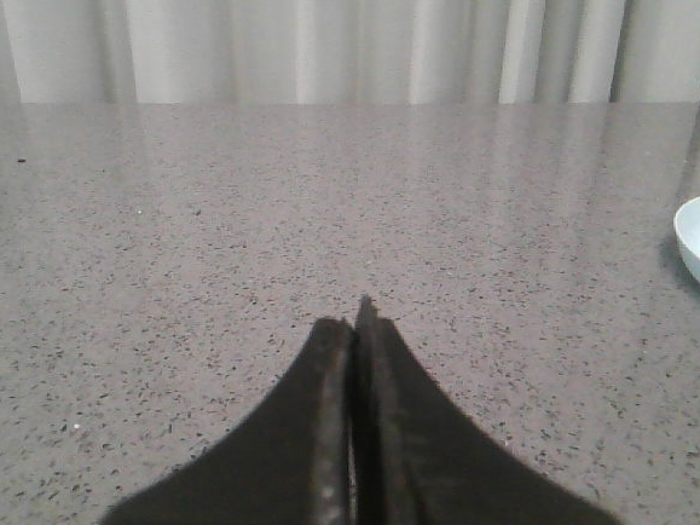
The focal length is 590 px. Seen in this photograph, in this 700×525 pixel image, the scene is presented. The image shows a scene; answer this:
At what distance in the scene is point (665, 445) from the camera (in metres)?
0.212

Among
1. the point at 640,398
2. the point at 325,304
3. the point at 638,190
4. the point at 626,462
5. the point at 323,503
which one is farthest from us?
the point at 638,190

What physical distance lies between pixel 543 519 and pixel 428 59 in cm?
66.9

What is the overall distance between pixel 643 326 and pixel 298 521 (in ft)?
0.851

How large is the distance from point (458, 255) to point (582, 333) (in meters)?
0.087

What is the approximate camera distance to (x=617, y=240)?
0.358 metres

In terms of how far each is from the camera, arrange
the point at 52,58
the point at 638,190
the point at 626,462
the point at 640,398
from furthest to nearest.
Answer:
the point at 52,58 → the point at 638,190 → the point at 640,398 → the point at 626,462

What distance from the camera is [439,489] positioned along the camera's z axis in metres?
0.066

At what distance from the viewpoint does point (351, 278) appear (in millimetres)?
314

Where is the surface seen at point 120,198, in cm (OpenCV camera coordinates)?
(-15.9, -4.4, 41.3)

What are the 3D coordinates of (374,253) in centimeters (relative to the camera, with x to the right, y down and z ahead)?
(1.4, -0.5, 34.0)

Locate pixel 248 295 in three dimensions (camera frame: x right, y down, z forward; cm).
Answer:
(-5.1, 1.6, 29.9)

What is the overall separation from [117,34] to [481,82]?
421 millimetres

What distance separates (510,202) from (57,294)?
0.287m

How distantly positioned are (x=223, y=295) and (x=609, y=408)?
180mm

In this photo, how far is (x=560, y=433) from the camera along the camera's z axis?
0.216 meters

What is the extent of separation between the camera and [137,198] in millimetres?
413

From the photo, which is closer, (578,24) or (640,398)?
(640,398)

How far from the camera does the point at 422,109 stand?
2.179 feet

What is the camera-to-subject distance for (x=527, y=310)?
0.287m

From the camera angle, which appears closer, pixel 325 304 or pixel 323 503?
pixel 323 503

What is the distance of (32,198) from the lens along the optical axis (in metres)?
0.412

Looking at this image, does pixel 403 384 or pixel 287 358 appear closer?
pixel 403 384
